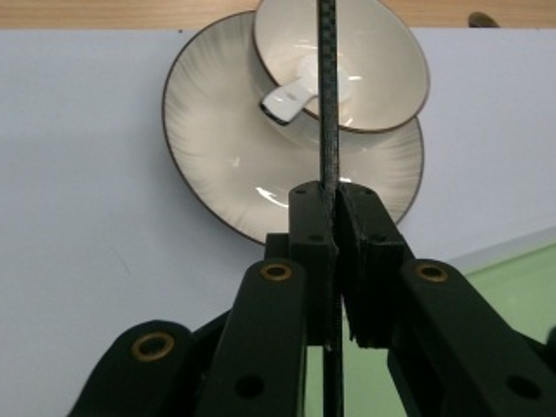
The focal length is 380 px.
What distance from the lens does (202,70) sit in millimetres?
258

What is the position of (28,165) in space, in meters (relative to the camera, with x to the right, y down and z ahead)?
(-0.149, -0.025, 0.230)

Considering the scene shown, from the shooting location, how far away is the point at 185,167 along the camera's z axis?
0.228 m

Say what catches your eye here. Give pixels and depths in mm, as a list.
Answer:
- chopstick (327, 96): 107 mm
- bowl (374, 59): 260 mm

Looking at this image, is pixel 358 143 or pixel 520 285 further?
pixel 520 285

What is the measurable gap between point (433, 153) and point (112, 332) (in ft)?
0.895

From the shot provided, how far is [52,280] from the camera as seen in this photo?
0.698 ft

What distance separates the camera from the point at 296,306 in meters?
0.065

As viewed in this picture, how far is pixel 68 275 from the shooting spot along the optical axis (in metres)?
0.216

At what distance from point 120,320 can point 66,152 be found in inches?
4.31

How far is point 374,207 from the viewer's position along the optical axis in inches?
3.69

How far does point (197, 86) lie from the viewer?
25.8cm

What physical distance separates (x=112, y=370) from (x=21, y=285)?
0.628 ft

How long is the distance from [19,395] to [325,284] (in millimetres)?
194

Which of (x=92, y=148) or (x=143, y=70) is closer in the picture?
(x=92, y=148)

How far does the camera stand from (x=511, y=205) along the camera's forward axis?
0.322 m

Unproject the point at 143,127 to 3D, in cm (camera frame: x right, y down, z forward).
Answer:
(-9.0, -5.4, 25.5)

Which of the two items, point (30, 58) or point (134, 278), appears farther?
point (30, 58)
